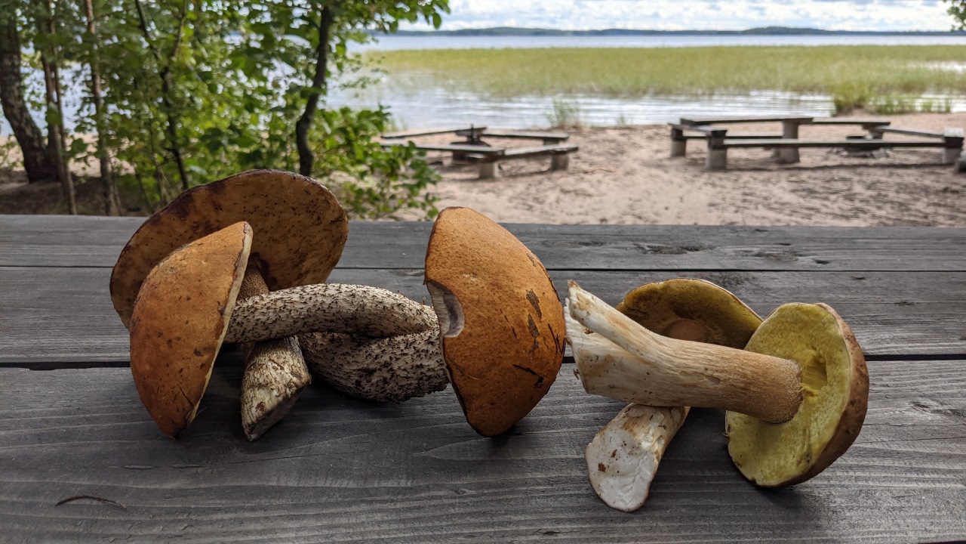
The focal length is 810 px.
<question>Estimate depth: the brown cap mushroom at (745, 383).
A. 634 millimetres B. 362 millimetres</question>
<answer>B</answer>
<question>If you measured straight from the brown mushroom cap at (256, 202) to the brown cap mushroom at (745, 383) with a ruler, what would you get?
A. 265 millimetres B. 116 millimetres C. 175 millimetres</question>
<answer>A</answer>
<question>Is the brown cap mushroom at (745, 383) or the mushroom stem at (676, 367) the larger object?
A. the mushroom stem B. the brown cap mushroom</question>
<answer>B</answer>
